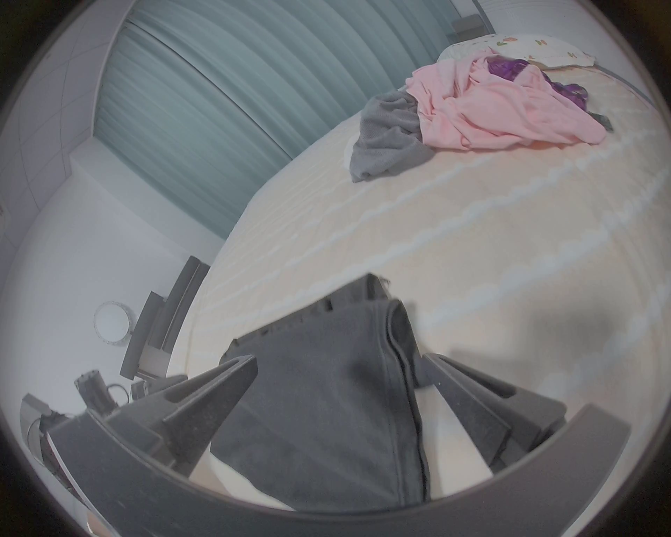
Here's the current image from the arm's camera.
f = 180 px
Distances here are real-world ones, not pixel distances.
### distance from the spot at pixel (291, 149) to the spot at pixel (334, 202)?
1.37 m

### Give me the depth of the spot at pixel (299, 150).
1.32 m

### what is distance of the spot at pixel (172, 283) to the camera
1.86 m

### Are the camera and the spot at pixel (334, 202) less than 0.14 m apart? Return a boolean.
false

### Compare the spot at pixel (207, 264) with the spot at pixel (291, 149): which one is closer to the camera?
the spot at pixel (291, 149)

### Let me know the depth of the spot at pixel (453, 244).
0.14 m

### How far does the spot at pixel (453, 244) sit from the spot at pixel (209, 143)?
2.02 m

